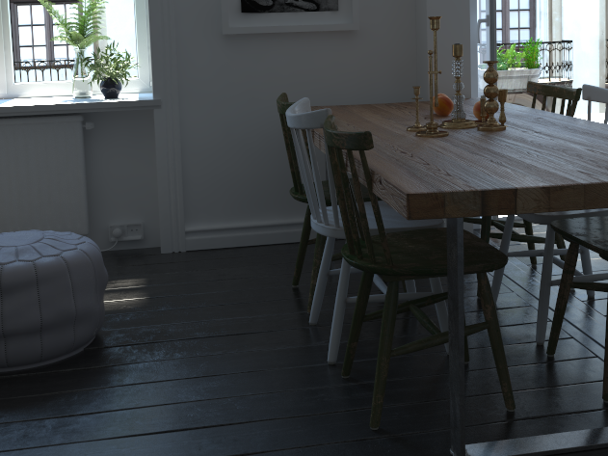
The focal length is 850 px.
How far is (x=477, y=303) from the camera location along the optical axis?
3.38 metres

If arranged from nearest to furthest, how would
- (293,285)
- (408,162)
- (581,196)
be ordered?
(581,196), (408,162), (293,285)

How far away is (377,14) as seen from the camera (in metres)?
4.22

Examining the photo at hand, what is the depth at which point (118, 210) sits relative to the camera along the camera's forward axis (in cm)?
436

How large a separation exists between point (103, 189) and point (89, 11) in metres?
0.91

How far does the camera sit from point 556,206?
1979 mm

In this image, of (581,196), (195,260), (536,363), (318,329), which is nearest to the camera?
(581,196)

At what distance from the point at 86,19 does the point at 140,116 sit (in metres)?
0.58

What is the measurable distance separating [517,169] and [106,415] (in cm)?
137

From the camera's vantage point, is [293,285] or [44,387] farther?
[293,285]

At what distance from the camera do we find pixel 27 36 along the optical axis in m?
4.45

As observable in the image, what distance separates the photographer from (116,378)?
9.28 ft

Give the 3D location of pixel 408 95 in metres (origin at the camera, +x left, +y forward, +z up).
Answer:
(-0.54, 4.34, 0.68)

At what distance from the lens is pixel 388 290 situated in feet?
7.82

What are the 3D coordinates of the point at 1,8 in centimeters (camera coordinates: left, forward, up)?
(159, 438, 115)

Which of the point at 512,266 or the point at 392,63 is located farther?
the point at 392,63

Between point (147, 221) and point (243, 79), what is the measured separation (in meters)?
0.88

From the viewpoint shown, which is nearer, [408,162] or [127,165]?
[408,162]

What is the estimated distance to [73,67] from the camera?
14.2ft

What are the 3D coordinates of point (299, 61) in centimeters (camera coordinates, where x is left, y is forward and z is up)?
(3, 421, 84)

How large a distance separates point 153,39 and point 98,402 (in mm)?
1997

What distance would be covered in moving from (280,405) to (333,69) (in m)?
2.13

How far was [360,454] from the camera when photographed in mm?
2283
